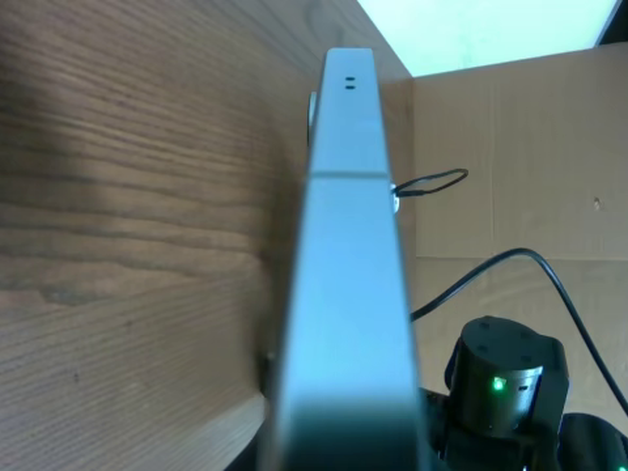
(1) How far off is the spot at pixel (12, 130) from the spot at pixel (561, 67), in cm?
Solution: 92.2cm
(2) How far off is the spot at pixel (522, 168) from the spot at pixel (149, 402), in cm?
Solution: 83.4cm
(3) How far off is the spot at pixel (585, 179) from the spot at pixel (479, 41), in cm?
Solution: 33.9cm
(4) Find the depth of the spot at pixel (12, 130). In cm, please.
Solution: 19.3cm
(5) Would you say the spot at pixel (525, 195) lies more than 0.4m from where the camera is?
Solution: yep
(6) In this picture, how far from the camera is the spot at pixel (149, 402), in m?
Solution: 0.264m
